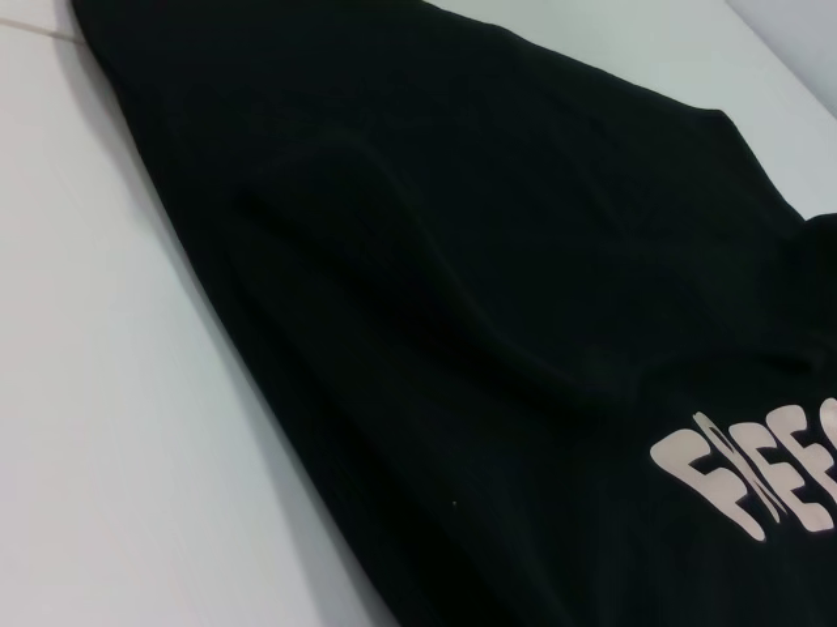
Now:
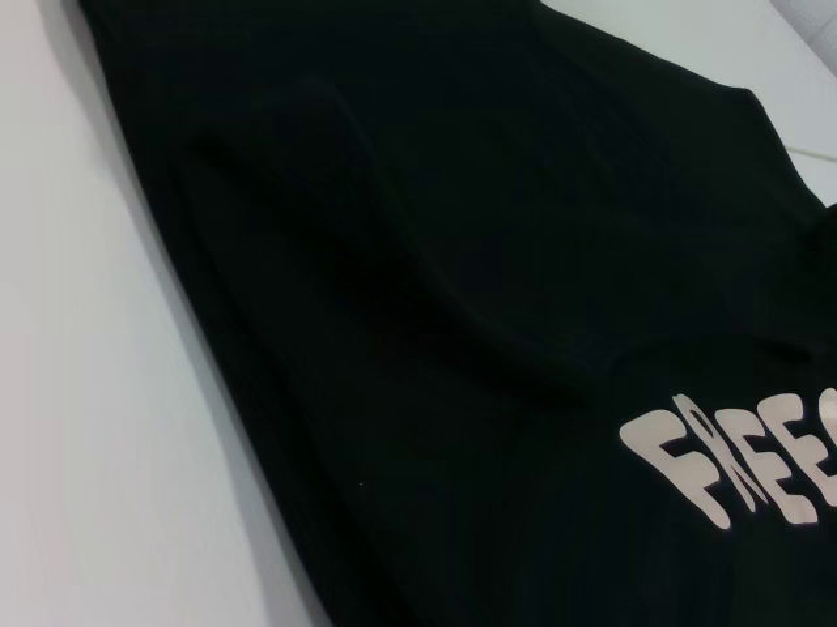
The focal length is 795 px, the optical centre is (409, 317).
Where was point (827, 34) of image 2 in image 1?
out of view
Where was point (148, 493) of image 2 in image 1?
[234, 548]
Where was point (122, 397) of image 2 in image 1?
[211, 453]
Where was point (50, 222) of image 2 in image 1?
[149, 285]
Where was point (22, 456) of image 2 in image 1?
[119, 506]
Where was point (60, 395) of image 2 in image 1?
[156, 448]
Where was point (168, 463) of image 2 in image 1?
[252, 519]
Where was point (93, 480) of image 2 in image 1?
[183, 533]
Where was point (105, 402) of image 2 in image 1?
[196, 458]
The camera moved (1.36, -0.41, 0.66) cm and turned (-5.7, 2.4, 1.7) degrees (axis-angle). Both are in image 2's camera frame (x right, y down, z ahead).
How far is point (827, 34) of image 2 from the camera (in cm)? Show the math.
Match in image 1: out of view, so can't triangulate
Depth ≈ 87.8 cm
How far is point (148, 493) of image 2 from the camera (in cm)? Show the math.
Match in image 1: (234, 548)
Lens distortion: small
Corrected for the turn = (234, 548) rotated by (5.7, -2.4, -1.7) degrees = (209, 472)
Disparity in x = 209 − 148 = 61 px
Pixels from centre = 209 − 409 = -200 px
Depth = (focal length × move right − pixels from centre × move ahead) / disparity = (795 × 1.36 − (-200) × 0.66) / 61 = (1081.2 − (-132)) / 61 = 1213.2 / 61 = 19.9 cm
